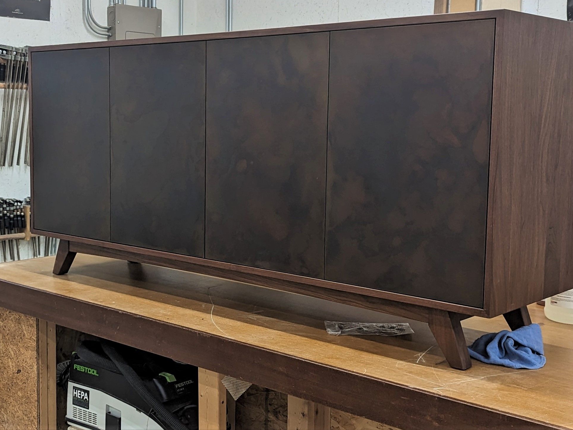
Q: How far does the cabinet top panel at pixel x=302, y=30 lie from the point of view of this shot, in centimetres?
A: ~244.4 centimetres
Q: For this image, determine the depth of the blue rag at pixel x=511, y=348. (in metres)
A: ~2.324 metres
